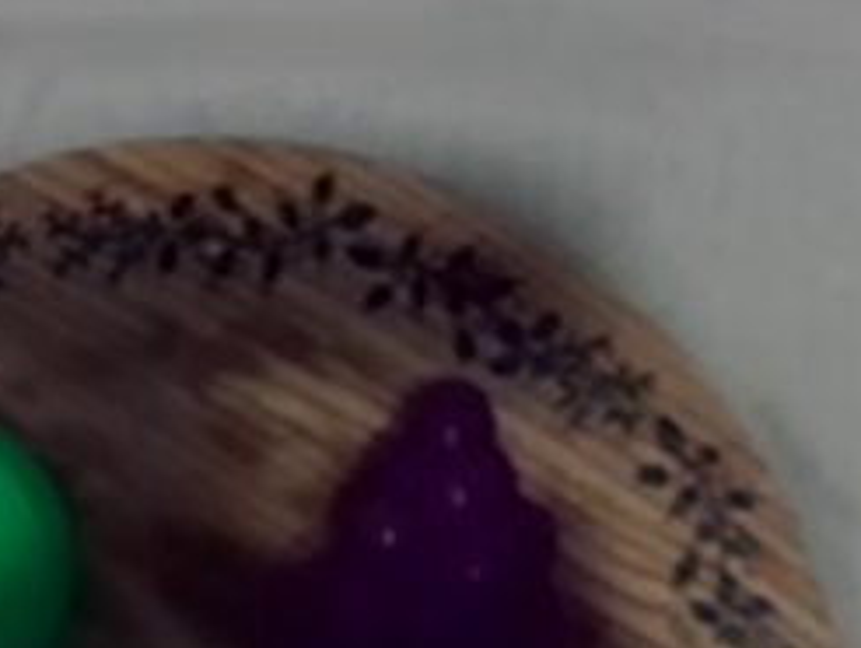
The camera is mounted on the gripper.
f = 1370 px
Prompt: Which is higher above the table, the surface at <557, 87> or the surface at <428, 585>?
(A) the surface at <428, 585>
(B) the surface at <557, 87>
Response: (A) the surface at <428, 585>

